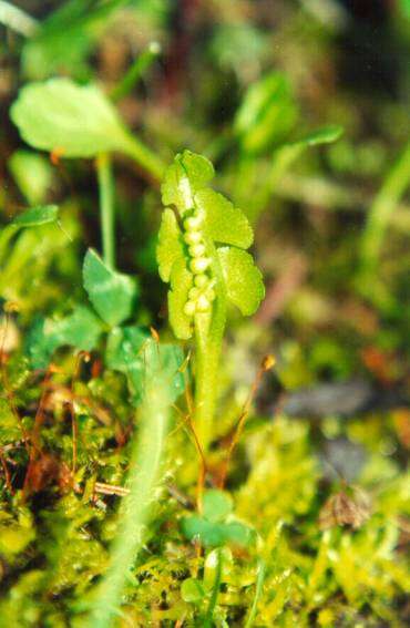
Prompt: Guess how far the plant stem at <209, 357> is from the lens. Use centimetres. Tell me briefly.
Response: The camera sees the plant stem at <209, 357> at a depth of 9.8 centimetres.

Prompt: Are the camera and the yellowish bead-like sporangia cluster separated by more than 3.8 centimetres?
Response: Yes

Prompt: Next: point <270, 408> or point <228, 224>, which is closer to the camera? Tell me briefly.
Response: Comparing how far point <270, 408> and point <228, 224> are from the camera, the nearer is point <228, 224>.

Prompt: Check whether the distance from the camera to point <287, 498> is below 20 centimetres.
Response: Yes

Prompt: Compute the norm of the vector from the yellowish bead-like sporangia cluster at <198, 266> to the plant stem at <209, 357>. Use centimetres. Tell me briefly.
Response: The yellowish bead-like sporangia cluster at <198, 266> and the plant stem at <209, 357> are 0.9 centimetres apart.

